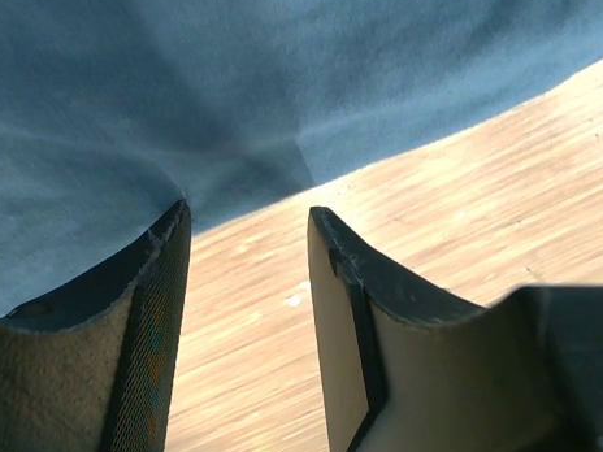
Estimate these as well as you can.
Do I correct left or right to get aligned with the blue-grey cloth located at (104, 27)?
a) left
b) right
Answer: a) left
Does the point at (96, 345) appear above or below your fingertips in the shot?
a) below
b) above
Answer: a) below
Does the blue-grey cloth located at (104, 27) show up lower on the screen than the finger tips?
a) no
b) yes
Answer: a) no
